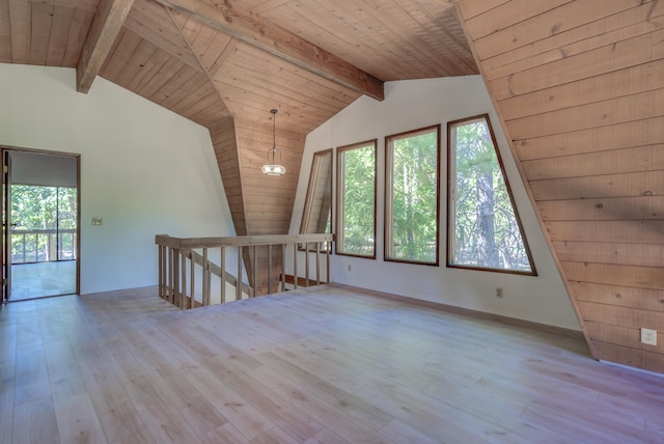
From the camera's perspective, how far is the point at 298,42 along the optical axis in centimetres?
370

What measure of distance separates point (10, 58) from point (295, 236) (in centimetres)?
436

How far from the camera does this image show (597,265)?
99.5 inches

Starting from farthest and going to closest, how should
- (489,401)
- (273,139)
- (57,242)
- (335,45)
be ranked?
(57,242), (273,139), (335,45), (489,401)

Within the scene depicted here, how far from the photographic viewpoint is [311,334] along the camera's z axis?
321cm

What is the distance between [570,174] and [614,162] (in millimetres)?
262

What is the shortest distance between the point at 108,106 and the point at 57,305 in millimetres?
2961

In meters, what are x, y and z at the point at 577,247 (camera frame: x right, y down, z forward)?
(1.95, 0.20, 2.57)

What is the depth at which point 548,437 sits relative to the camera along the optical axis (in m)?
1.71

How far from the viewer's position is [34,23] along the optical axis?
3479 millimetres

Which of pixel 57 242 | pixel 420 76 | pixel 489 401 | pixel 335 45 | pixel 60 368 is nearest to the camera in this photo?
pixel 489 401

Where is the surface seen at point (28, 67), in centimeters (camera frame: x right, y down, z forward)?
(-408, -207, 435)

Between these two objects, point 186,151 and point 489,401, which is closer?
point 489,401

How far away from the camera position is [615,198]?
89.4 inches

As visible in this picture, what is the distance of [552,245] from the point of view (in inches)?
106

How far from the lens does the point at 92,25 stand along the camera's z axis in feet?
11.7

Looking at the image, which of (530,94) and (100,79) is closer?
(530,94)

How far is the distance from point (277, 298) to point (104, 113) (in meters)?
3.85

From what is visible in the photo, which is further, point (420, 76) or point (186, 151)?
point (186, 151)

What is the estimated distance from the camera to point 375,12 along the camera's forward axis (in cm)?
291

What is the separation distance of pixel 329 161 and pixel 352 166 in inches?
25.1

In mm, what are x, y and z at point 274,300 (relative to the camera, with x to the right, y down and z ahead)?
(-816, 1110, 4582)

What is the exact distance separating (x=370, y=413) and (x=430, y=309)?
7.93ft
